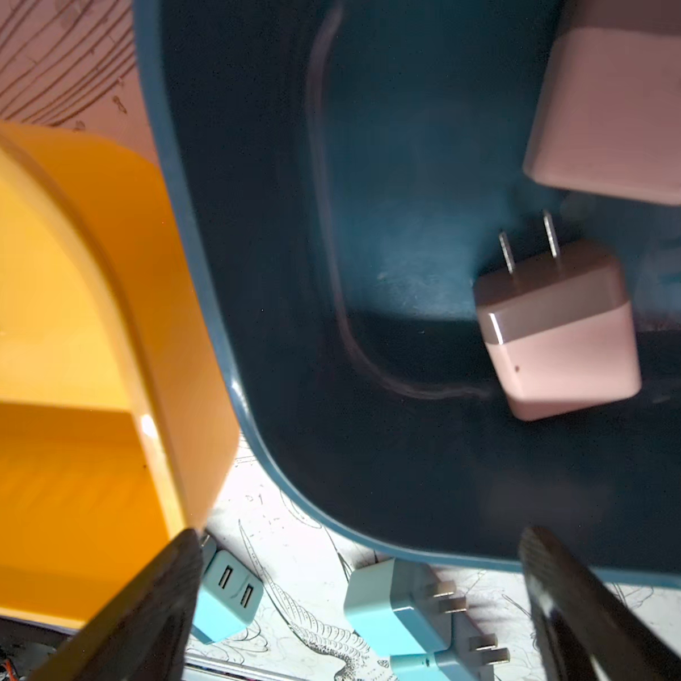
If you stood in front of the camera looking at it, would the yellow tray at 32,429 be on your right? yes
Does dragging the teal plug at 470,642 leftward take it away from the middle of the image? no
